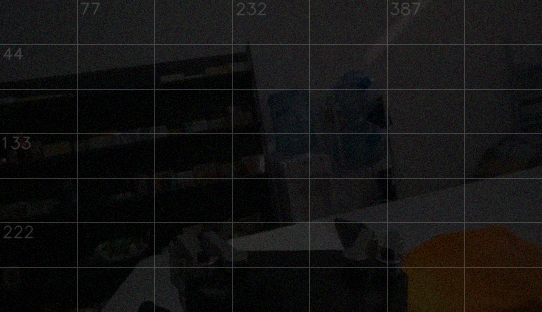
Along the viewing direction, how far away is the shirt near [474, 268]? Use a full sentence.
From the lens, the shirt near [474, 268] is about 0.32 m away.
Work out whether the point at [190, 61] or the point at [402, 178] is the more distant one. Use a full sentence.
Depth comparison of the point at [190, 61] and the point at [402, 178]: the farther is the point at [402, 178].
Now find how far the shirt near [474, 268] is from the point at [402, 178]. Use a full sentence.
The real-world distance between the point at [402, 178] and the shirt near [474, 268] is approximately 2.04 m.
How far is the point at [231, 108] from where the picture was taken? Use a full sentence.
Along the camera's viewing axis, the point at [231, 108] is 1.78 m out.
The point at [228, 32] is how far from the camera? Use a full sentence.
In this image, the depth of the point at [228, 32] is roughly 1.92 m.
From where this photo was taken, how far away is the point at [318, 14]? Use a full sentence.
The point at [318, 14] has a depth from the camera of 2.02 m.
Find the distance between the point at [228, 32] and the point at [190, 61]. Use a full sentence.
The 3D distance between the point at [228, 32] and the point at [190, 61] comes to 0.33 m.
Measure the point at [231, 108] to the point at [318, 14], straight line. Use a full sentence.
Between the point at [231, 108] and the point at [318, 14], the distance is 0.97 m.
